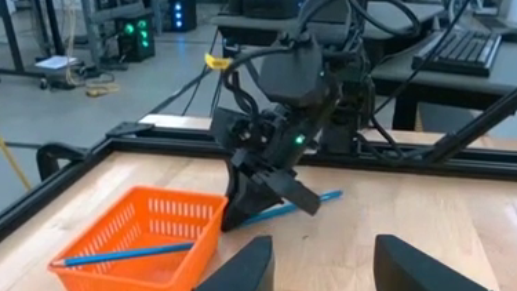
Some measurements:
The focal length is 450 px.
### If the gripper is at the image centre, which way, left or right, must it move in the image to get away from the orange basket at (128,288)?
Right.

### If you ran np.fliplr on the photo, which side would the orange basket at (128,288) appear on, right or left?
Right.

